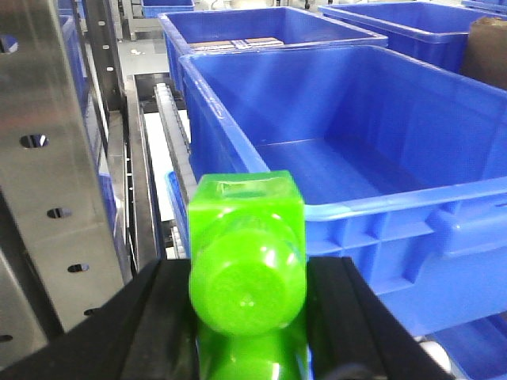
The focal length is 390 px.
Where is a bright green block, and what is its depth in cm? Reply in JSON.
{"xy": [245, 217], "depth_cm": 9.4}
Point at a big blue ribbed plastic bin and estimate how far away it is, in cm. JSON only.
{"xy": [444, 25], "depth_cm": 95.7}
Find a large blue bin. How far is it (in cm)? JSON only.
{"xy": [390, 140], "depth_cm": 60.7}
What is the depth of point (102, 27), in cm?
80.7
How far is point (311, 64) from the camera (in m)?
0.618
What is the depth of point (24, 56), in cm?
18.3
